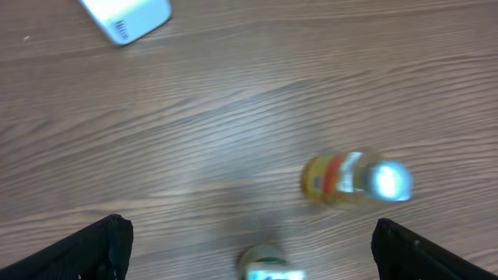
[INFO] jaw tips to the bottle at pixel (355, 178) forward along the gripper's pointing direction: 105 millimetres.
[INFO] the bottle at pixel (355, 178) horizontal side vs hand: Right.
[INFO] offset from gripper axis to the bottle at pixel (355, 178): Right 89 millimetres, down 49 millimetres.
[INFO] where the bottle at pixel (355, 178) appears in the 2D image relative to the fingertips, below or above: Above.
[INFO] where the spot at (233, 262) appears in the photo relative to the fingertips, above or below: Below.
